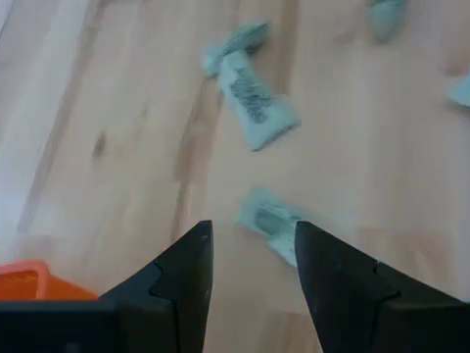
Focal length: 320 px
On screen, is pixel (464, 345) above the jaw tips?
Nope.
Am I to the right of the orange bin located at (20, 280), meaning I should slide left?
Yep.
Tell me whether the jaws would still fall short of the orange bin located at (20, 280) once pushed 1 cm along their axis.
Yep.
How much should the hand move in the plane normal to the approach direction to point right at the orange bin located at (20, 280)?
Left by 10.5 cm, down by 3.8 cm.
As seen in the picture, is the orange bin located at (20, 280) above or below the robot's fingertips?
Below.
